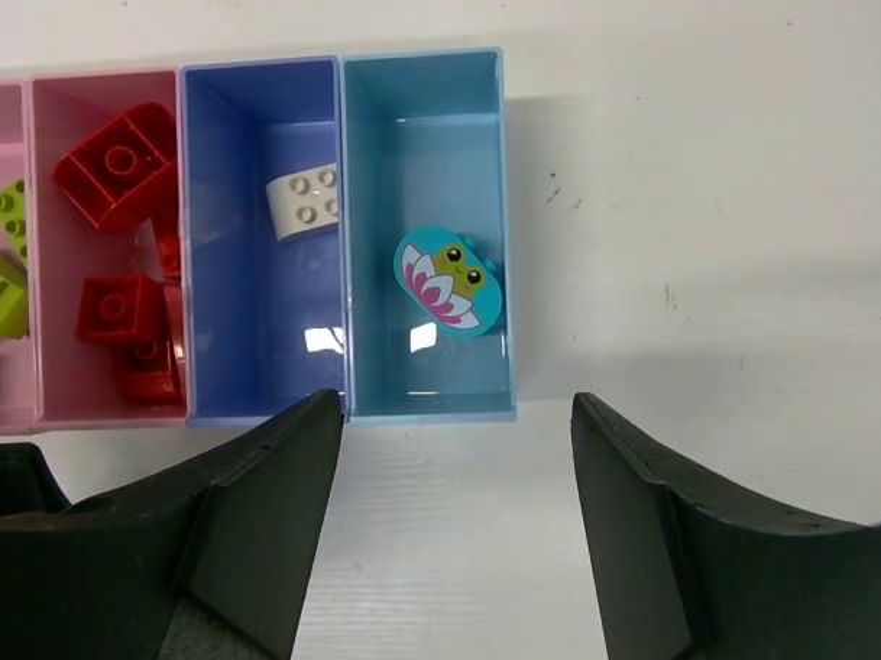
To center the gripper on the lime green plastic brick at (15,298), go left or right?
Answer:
Left, as far as I can tell.
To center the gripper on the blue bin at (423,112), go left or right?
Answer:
Left, as far as I can tell.
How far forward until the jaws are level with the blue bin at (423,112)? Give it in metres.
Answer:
0.213 m along the approach axis.
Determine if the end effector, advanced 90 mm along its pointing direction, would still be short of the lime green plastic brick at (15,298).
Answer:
Yes.
